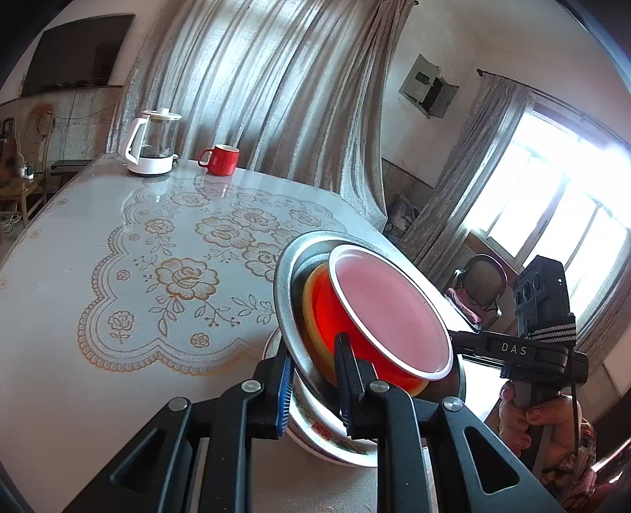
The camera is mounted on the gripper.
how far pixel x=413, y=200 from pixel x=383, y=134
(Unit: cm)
96 centimetres
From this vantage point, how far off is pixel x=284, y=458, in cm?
17 centimetres
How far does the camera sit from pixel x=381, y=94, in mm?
1540 millimetres
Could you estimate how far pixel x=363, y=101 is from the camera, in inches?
61 inches
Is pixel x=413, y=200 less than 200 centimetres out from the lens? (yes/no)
No
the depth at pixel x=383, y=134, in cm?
214 centimetres
